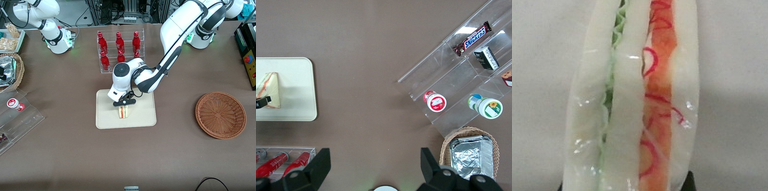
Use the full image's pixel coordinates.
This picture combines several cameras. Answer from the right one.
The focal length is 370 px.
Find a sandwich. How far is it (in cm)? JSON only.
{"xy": [633, 114], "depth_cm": 13.2}
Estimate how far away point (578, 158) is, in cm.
12.8
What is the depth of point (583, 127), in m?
0.131
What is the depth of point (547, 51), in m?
0.203
